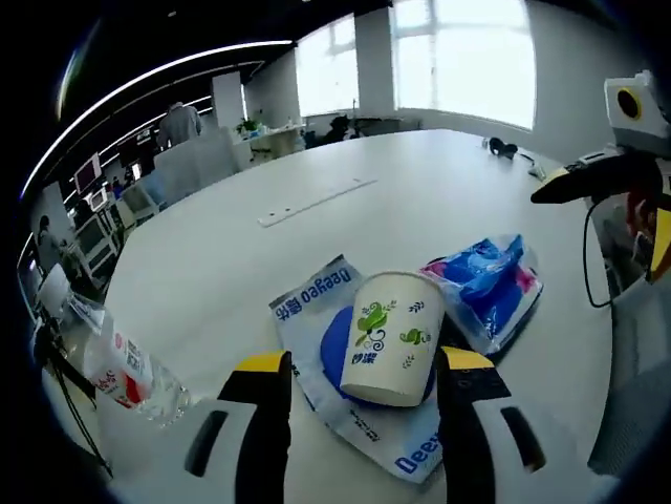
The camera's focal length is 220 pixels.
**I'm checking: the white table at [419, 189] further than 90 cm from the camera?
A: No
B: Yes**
A: No

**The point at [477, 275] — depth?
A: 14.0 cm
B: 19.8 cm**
B: 19.8 cm

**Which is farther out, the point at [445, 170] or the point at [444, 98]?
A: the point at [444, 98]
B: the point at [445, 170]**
A: the point at [444, 98]

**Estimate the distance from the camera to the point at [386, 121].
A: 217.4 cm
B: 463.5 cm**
A: 217.4 cm

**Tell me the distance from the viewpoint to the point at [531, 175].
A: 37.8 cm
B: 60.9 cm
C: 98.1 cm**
B: 60.9 cm

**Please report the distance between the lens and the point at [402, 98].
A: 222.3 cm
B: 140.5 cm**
A: 222.3 cm

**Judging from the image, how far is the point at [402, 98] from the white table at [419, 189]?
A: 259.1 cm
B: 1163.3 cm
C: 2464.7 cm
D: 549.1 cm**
A: 259.1 cm

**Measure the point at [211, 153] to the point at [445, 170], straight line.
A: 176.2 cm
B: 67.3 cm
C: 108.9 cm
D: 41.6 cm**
C: 108.9 cm

